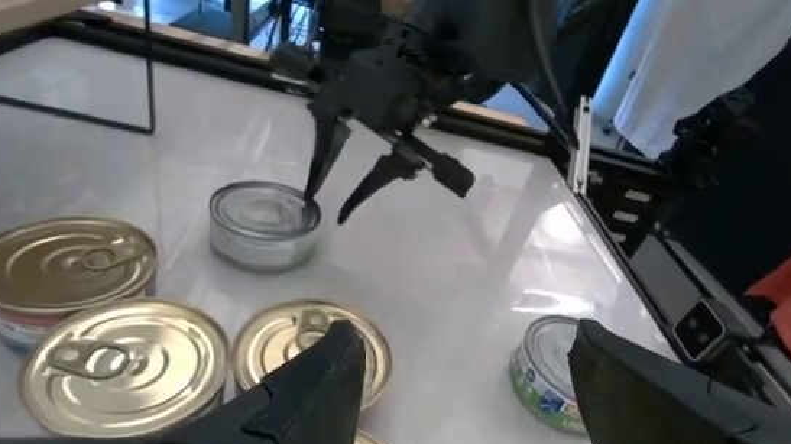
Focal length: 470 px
proximity winner the silver-lidded tin at pixel column 265, row 222 vs the gold lid at pixel column 123, row 370 = gold lid
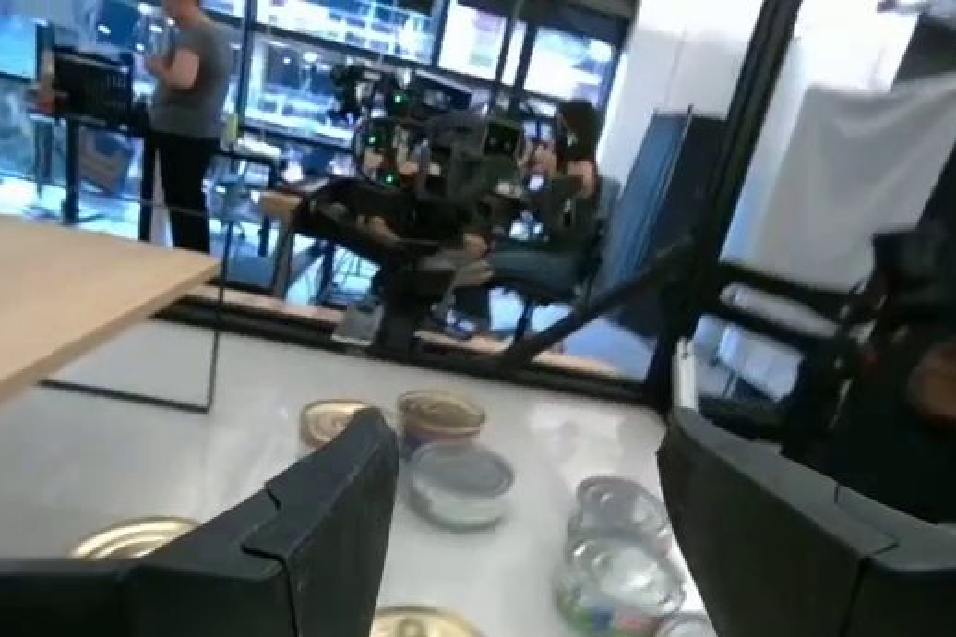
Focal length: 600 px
proximity winner the silver tin at pixel column 458, row 473 vs the silver-lidded tin at pixel column 619, row 582 = silver-lidded tin
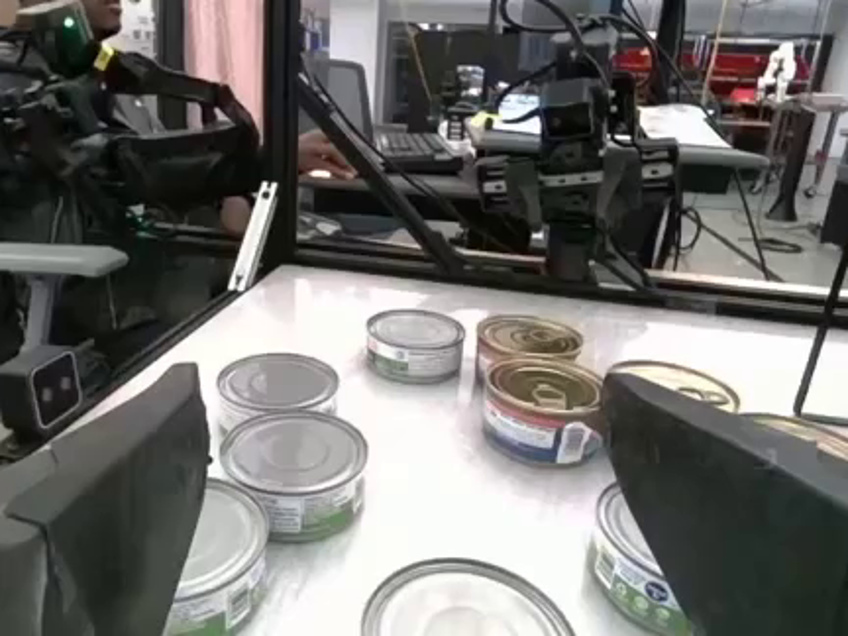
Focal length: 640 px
proximity winner the blue-and-red labelled tin at pixel column 544, row 393 vs the silver-lidded tin at pixel column 295, row 452 = silver-lidded tin
